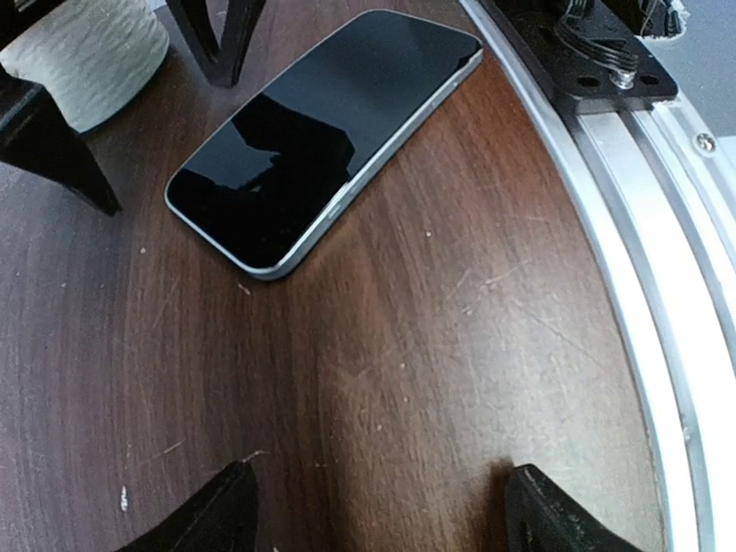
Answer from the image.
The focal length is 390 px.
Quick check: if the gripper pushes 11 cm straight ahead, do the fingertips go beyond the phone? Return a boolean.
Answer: true
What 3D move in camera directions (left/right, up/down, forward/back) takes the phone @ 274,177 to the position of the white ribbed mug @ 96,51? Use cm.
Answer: left: 11.9 cm, up: 9.1 cm, forward: 1.4 cm
